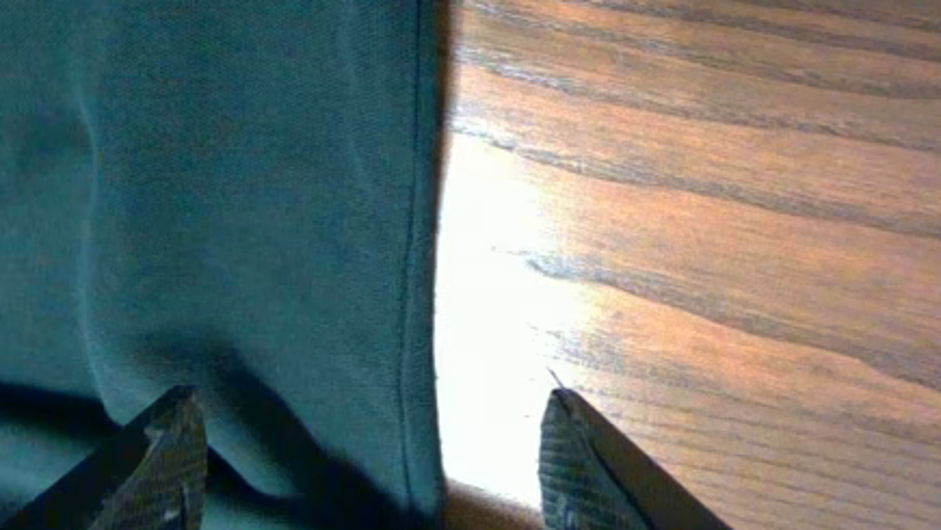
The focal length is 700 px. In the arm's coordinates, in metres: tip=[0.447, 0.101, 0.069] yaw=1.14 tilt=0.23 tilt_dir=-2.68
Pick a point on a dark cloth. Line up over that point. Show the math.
Dark cloth: at (61, 14)
Going straight down, the gripper lands at: (433, 241)
Error right in the image ~ -0.092 m
Error up in the image ~ 0.052 m
Image right, in the arm's axes = (cos(yaw), sin(yaw)) = (cos(1.14), sin(1.14)) = (0.418, 0.909)
Image up, in the arm's axes = (-sin(yaw), cos(yaw)) = (-0.909, 0.418)
Move = error right * image right + error up * image up = -0.092 * (0.418, 0.909) + 0.052 * (-0.909, 0.418) = (-0.086, -0.062) m
Target = tip + move = (0.447, 0.101) + (-0.086, -0.062) = (0.361, 0.039) m
Distance to move = sqrt((-0.086)**2 + (-0.062)**2) = 0.106 m
Lined up to begin with (within 0.02 m)? 0.106 >= 0.02, so no
